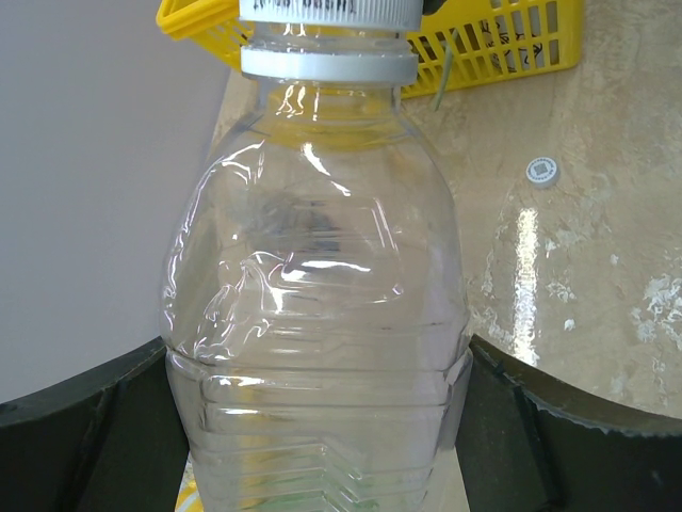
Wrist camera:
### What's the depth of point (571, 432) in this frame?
0.062 m

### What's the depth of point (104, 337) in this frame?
0.610 m

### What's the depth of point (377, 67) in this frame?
0.082 m

